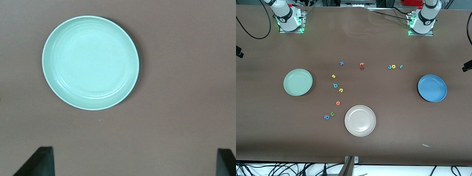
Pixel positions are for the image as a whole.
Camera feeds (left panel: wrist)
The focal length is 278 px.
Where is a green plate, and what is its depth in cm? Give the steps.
Location: (91, 62)
Endpoints: (41, 63), (139, 63)
Span in pixels = 139 - 41 = 98 px
True span: about 20.0 cm
Depth = focal length * true span / span in pixels = 278 * 20.0 / 98 = 56.7 cm
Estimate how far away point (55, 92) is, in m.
0.575
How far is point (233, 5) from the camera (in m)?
0.553
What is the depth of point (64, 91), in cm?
58.6
